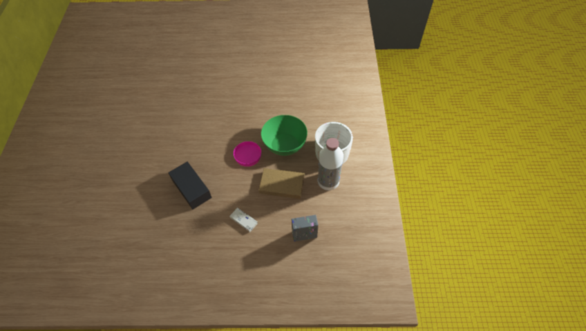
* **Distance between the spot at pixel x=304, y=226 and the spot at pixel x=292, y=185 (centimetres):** 16.0 cm
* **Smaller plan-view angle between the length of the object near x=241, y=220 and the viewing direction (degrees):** 51 degrees
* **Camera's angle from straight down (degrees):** 33 degrees
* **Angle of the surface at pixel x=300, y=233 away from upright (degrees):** 0 degrees
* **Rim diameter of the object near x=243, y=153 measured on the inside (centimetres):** 7.7 cm
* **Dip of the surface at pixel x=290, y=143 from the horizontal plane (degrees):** 0 degrees
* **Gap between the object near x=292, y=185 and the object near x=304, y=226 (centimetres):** 8.9 cm
